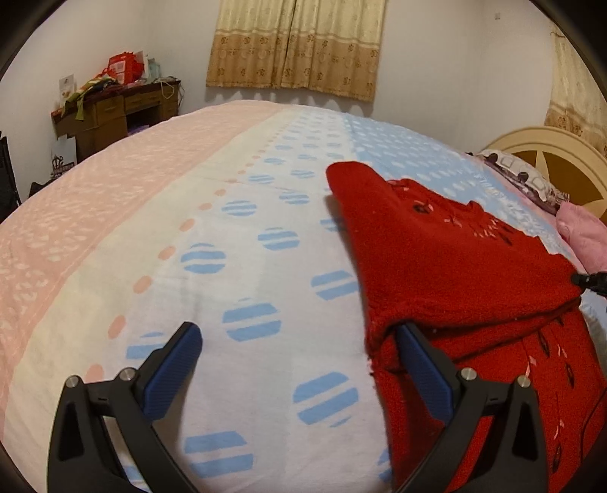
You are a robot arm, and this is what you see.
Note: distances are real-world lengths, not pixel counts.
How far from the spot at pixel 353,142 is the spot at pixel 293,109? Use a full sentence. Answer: Measured in 3D, the distance from the spot at pixel 293,109 to the spot at pixel 353,142 is 42.4 cm.
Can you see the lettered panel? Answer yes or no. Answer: No
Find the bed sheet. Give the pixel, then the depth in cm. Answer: 190,247, 14.4 cm
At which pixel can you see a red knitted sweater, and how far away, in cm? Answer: 455,273, 11.2 cm
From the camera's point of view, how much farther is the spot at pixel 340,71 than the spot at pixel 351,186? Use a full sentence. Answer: The difference in camera distance, the spot at pixel 340,71 minus the spot at pixel 351,186, is 104.9 cm.
